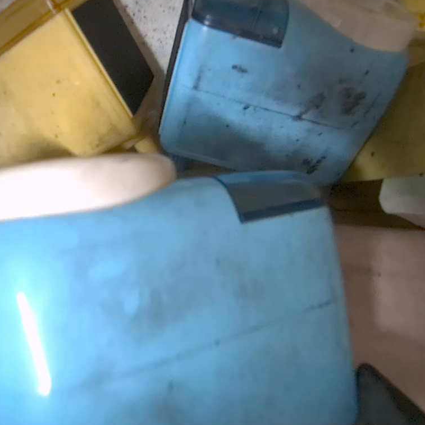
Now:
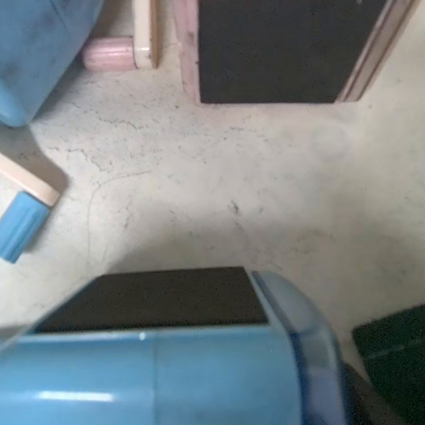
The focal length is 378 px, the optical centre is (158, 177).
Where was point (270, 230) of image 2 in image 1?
out of view
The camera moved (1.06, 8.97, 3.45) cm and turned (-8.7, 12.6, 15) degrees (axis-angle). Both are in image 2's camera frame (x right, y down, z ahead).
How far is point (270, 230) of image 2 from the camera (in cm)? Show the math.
Match in image 1: out of view, so can't triangulate
Estimated depth: about 11.4 cm
